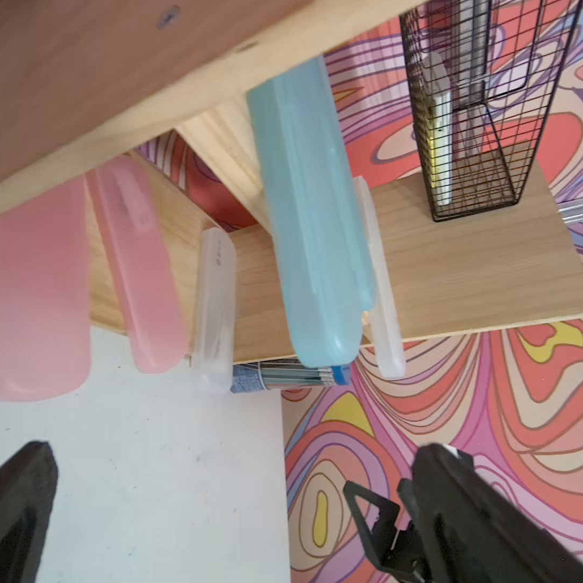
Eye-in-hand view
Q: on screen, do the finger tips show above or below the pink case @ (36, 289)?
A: below
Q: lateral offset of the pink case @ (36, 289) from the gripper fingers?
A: left: 6.0 inches
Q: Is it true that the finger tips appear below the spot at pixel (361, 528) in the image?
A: no
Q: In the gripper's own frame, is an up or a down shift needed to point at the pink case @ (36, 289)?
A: down
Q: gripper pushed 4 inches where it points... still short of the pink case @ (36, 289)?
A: yes
